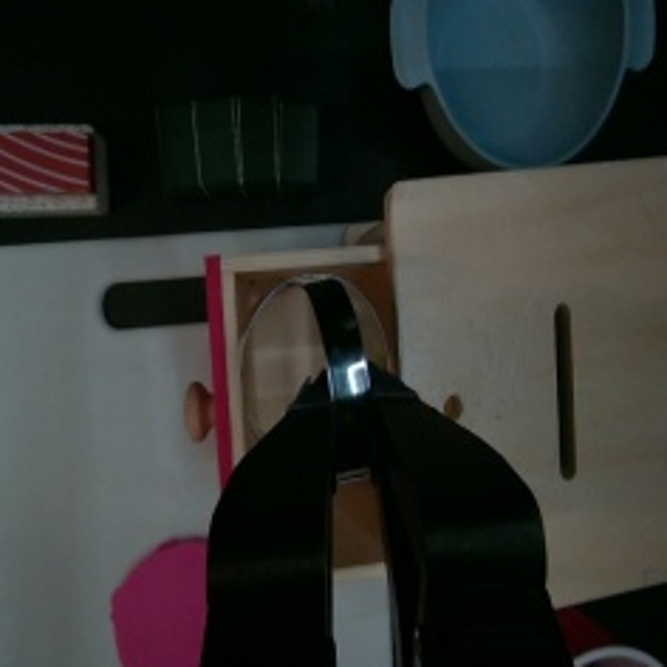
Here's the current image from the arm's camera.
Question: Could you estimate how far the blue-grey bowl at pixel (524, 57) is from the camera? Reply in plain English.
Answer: The camera is separated from the blue-grey bowl at pixel (524, 57) by 0.323 m.

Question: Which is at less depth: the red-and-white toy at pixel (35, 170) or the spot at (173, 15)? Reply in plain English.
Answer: In this photo, of the red-and-white toy at pixel (35, 170) and the spot at (173, 15), the one closer to the camera is the red-and-white toy at pixel (35, 170).

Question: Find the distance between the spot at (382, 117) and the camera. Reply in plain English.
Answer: From the look of it, the spot at (382, 117) is 0.318 m from the camera.

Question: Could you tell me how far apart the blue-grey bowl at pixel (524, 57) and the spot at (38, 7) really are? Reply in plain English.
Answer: A straight line from the blue-grey bowl at pixel (524, 57) to the spot at (38, 7) would be 0.337 m long.

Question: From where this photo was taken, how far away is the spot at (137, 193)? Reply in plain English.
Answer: The distance from the camera to the spot at (137, 193) is 0.296 m.

